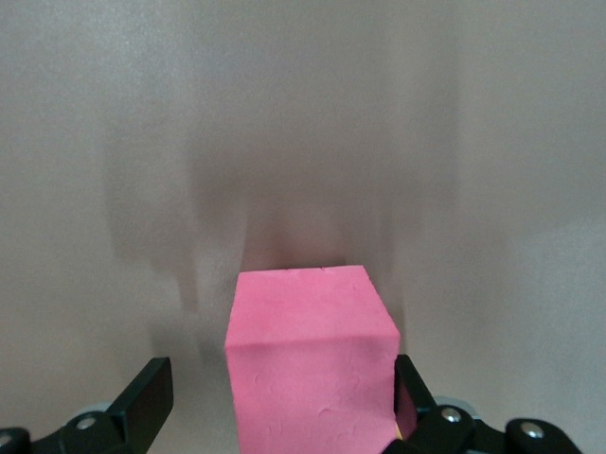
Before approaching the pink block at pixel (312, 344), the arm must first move 13 mm right and 25 mm up.
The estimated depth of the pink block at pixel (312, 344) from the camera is 123 mm.
